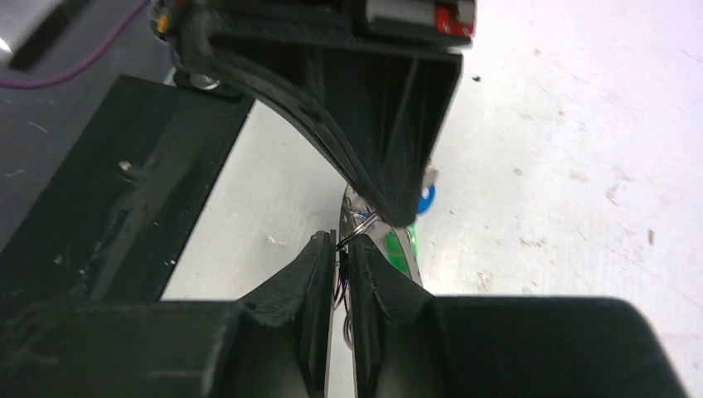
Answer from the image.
How far into the scene is the spot at x=370, y=69, counting from the camera? In inches, please.
It's roughly 5.3 inches from the lens.

am i right that the spot at x=320, y=96 is further from camera than the spot at x=675, y=138
Reply YES or NO.
NO.

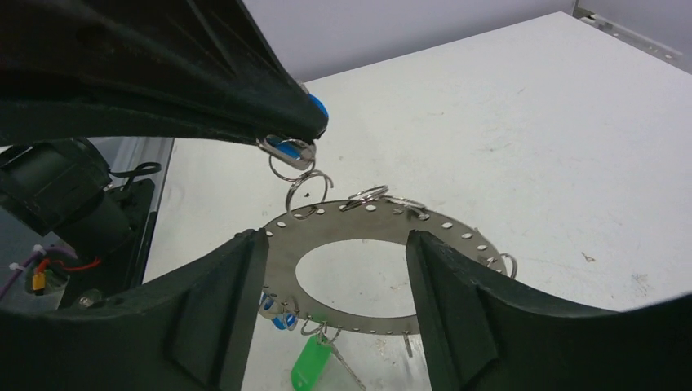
How far into the scene is the spot at x=194, y=107, counting from the camera? In inches, please.
It's roughly 4.5 inches from the lens.

am i right that the spot at x=665, y=98 is further from camera than the spot at x=166, y=311
Reply YES or NO.
YES.

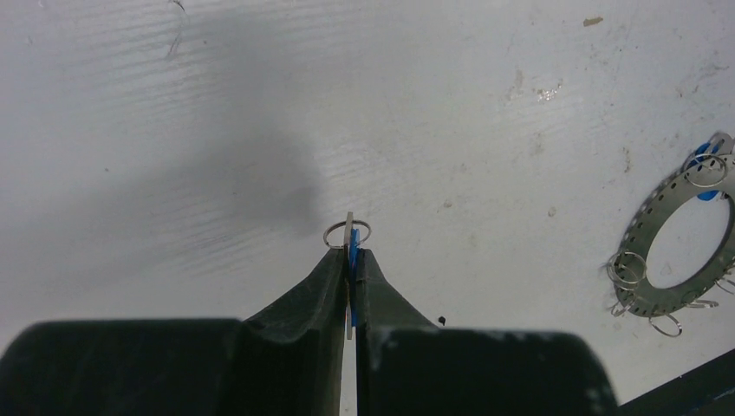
How far into the scene is the spot at x=465, y=161, counting from the camera? In inches, please.
It's roughly 8.2 inches from the lens.

am i right that the spot at x=576, y=224 is further from camera than the spot at x=332, y=159
Reply YES or NO.
YES.

